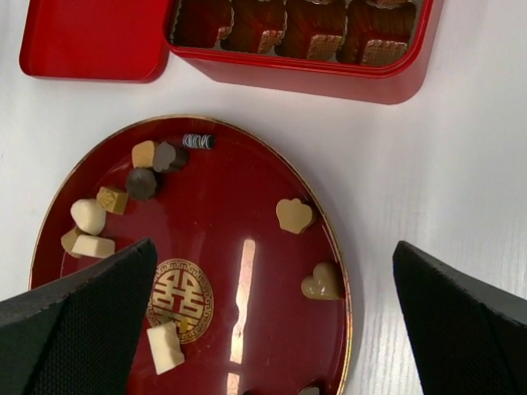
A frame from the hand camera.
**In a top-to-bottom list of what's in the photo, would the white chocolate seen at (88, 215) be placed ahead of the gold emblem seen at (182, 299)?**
yes

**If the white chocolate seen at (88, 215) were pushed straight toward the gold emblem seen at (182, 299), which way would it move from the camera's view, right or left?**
right

